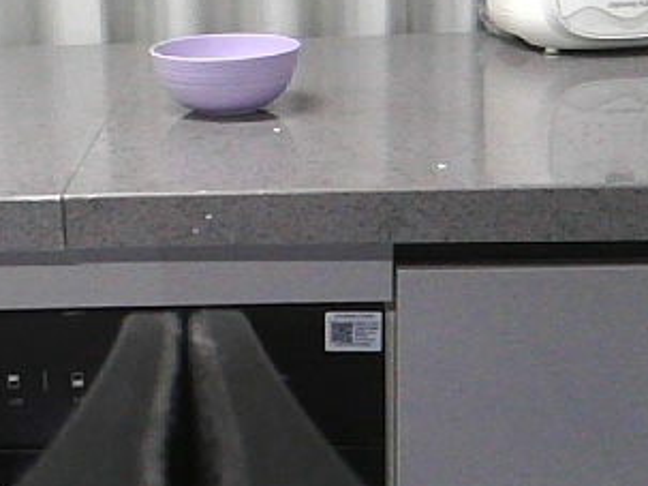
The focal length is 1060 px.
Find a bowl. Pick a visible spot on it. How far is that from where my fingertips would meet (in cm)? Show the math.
Where the fingertips would meet: at (191, 390), depth ≈ 12.0 cm
Bowl: at (223, 73), depth ≈ 90.0 cm
Ahead = object depth − fingertip depth = 90.0 − 12.0 = 78.0 cm
Right of the fingertips ≈ 2.8 cm
Down from the fingertips ≈ -7.3 cm
Distance = √(ahead² + right² + down²) = √(78.0² + 2.8² + (-7.3)²) = 78.4 cm
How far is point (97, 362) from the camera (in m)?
0.782
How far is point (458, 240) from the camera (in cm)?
73.3
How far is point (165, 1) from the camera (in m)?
1.375
